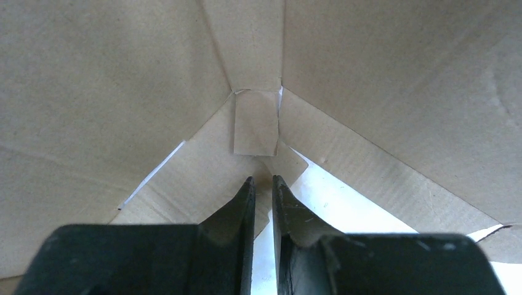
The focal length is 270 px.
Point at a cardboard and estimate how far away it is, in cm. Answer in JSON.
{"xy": [256, 129], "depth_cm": 15.0}
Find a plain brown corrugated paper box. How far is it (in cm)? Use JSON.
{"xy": [397, 70], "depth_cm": 8.5}
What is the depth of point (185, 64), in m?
0.107
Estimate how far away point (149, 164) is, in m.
0.142
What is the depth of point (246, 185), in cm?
12.8
